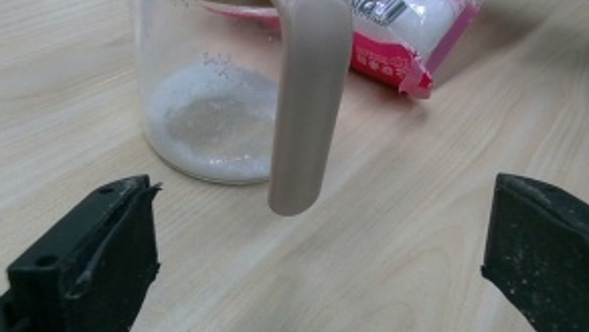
Find the distance between the spot at (138, 282) and the camera.
[A] 0.09 m
[B] 0.17 m
=> [A]
Would you say the jar at pixel (207, 75) sits under 0.09 m away from the camera?
[A] Yes
[B] No
=> [B]
Camera-to-spot at (21, 90) range?
[A] 0.05 m
[B] 0.10 m
[C] 0.20 m
[D] 0.02 m
=> [C]
Which has the lower depth value, the spot at (158, 3) or the spot at (187, 132)?
[A] the spot at (187, 132)
[B] the spot at (158, 3)
=> [B]
Does the spot at (290, 100) appear deeper in the image than the spot at (517, 252)?
[A] Yes
[B] No
=> [A]
Tell me the distance from the viewpoint to the spot at (233, 292).
[A] 0.23 m
[B] 0.06 m
[C] 0.09 m
[D] 0.14 m
=> [D]
How far is the jar at pixel (207, 75) to the spot at (233, 292)?
[A] 0.04 m
[B] 0.02 m
[C] 0.14 m
[D] 0.07 m
=> [D]
